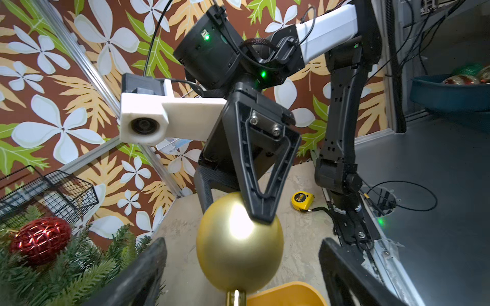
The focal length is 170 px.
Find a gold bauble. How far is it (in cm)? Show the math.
Position in the image: (239, 245)
Edge pixels: (200, 223), (276, 270)
Size in the image = sqrt((276 - 200)^2 + (270 - 223)^2) = 89 px
Physical size ≈ 5.1 cm
Depth = focal length * physical size / size in the image = 170 * 5.1 / 89 = 9.7 cm
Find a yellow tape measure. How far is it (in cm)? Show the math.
Position in the image: (302, 200)
Edge pixels: (297, 209), (306, 192)
Size in the image = sqrt((306 - 297)^2 + (209 - 192)^2) = 19 px
Physical size ≈ 5.7 cm
Depth = focal length * physical size / size in the image = 170 * 5.7 / 19 = 51.0 cm
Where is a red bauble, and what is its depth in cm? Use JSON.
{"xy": [39, 240], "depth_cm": 21.0}
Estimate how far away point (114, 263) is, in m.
0.202
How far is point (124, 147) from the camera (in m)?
0.772
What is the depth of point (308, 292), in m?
0.293
